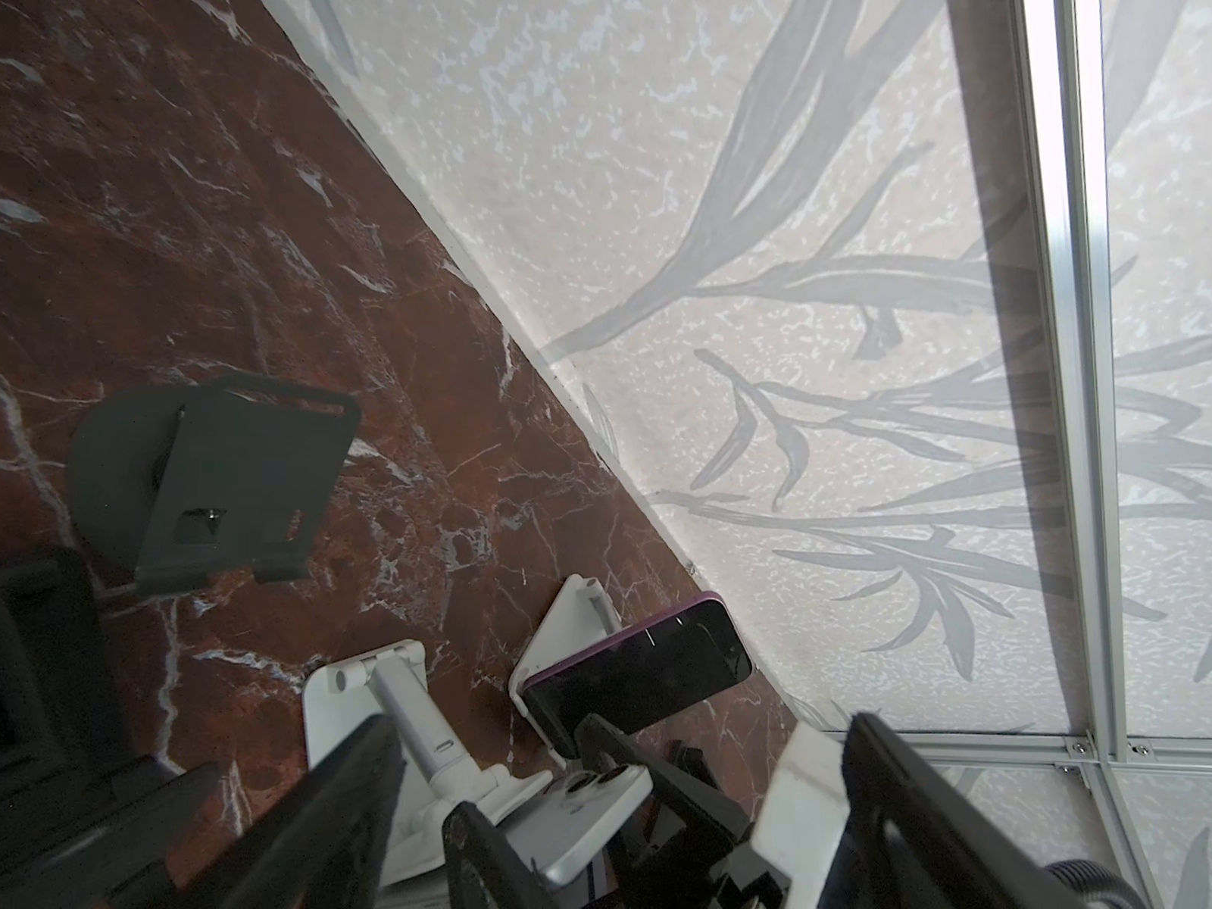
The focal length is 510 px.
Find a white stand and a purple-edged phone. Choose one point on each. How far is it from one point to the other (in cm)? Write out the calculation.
White stand: at (582, 620), depth ≈ 41.9 cm
Purple-edged phone: at (679, 657), depth ≈ 33.2 cm
Offset across the image ≈ 7.0 cm
Depth offset = 41.9 - 33.2 = 8.7 cm
Total distance = √(offset across the image² + depth offset²) = √(7.0² + 8.7²) = 11.2 cm
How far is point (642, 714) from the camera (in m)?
0.346
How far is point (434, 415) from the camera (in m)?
0.357
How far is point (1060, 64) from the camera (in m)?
0.269
